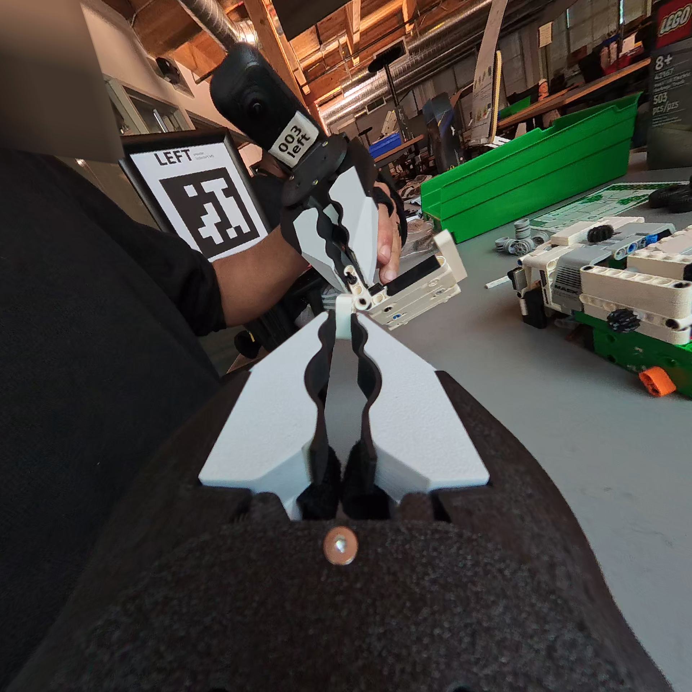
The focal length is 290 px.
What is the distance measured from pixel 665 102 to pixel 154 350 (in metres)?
0.676

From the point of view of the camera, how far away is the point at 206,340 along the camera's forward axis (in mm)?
3126

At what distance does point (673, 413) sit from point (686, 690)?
0.376ft

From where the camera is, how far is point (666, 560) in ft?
0.360

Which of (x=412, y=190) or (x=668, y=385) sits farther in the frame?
(x=412, y=190)

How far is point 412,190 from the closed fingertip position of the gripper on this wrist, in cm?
153.4

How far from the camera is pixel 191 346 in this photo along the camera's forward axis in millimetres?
314

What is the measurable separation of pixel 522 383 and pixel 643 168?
19.90 inches

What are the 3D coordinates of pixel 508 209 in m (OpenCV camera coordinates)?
(0.271, -0.227, 0.485)

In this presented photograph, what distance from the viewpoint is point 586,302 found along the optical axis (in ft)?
0.608

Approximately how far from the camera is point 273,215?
1044 mm

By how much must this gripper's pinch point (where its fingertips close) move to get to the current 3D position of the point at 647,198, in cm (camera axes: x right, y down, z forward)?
(37.4, -16.8, 20.7)

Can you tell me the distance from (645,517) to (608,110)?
0.552m

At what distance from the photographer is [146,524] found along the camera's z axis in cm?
5.6

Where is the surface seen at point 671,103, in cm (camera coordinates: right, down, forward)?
(41.7, -31.0, 37.2)

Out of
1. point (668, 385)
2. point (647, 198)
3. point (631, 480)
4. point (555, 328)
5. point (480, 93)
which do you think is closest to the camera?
point (631, 480)

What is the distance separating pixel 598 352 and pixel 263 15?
4363 mm

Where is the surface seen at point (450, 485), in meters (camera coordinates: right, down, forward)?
(0.023, 0.030, 0.063)

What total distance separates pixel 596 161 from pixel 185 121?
4.153 meters

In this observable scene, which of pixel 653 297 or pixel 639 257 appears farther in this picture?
pixel 639 257

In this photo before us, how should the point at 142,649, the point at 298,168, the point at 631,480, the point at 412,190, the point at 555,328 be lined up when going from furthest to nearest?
1. the point at 412,190
2. the point at 298,168
3. the point at 555,328
4. the point at 631,480
5. the point at 142,649

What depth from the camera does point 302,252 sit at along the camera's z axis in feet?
0.719

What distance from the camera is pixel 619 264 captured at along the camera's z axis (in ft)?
0.615

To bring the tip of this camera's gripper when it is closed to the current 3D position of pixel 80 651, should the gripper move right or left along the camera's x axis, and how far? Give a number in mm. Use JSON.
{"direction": "left", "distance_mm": 35}

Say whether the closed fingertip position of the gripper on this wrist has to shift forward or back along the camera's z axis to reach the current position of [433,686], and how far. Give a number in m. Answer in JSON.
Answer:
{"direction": "back", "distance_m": 0.116}

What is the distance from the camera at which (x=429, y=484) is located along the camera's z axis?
63mm

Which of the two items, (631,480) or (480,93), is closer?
(631,480)
